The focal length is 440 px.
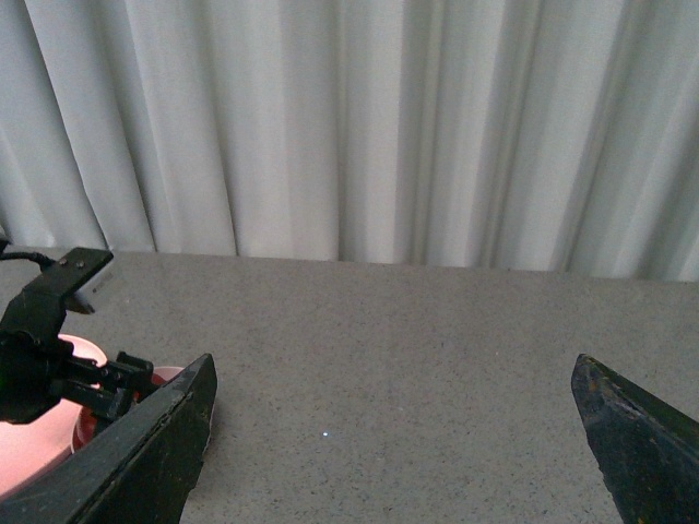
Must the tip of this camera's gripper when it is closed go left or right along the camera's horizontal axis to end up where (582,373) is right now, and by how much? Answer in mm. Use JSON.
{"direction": "right", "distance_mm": 44}

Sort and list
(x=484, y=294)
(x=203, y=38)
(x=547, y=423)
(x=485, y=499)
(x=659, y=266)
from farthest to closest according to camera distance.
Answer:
(x=659, y=266)
(x=484, y=294)
(x=203, y=38)
(x=547, y=423)
(x=485, y=499)

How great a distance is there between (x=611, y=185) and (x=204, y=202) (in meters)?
0.642

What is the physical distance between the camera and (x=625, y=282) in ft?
2.247

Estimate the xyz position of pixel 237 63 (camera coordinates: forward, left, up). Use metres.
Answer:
(0.596, 0.155, 0.281)

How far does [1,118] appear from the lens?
2.062ft

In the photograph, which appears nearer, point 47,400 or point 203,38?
point 47,400

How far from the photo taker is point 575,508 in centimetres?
36.4

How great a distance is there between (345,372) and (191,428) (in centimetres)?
42.9

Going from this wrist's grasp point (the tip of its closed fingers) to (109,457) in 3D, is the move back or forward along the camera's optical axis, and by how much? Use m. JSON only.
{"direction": "back", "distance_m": 0.034}

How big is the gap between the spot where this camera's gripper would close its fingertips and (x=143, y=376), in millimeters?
300

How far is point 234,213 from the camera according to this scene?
0.730 metres

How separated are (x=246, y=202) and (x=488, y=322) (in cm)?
41.9

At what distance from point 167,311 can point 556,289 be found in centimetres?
57.5

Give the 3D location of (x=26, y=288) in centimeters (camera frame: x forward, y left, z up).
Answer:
(29.8, 22.4, -1.5)

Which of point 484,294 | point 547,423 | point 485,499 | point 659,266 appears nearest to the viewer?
point 485,499

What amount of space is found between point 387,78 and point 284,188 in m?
0.222

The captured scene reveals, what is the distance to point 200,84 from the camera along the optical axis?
597 mm

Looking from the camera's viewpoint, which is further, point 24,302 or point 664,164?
point 664,164

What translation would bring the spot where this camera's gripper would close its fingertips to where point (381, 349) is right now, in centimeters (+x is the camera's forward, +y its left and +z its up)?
(43.8, -3.1, -8.0)

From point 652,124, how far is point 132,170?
0.768m

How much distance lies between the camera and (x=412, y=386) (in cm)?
48.4

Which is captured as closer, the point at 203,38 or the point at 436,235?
the point at 203,38

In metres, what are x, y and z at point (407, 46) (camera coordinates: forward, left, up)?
(0.563, -0.075, 0.288)

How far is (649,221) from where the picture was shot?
2.172 ft

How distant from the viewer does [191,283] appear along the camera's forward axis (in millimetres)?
672

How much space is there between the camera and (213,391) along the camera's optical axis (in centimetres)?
10.0
